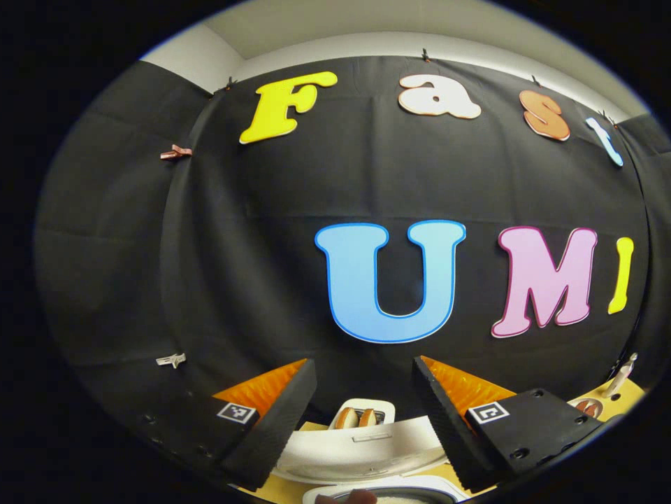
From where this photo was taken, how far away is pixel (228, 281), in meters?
The depth is 0.53 meters.
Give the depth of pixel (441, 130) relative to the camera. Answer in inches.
It's 18 inches away.
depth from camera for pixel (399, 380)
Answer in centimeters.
Pixel (399, 380) sits about 44 centimeters away.
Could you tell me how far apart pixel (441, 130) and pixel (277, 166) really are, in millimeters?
438 millimeters
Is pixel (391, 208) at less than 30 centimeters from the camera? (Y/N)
N.
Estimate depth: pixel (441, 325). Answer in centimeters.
43 centimeters from the camera.
